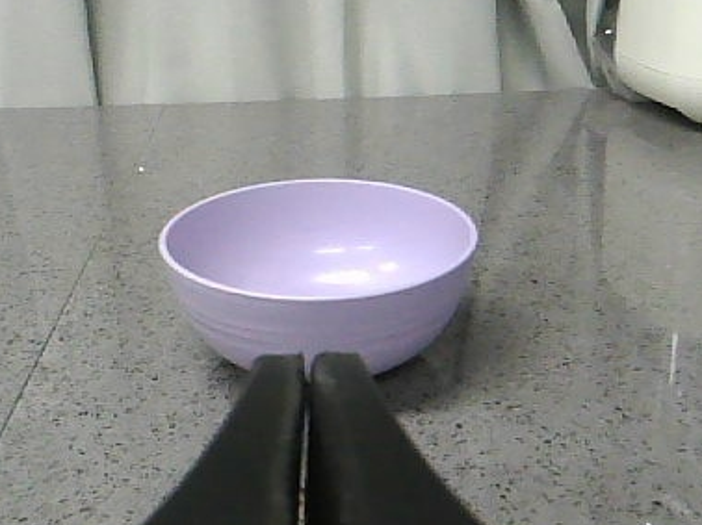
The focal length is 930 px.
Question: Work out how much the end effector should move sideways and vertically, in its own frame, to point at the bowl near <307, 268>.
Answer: right: 2 mm, down: 122 mm

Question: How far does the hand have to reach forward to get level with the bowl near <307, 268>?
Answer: around 298 mm

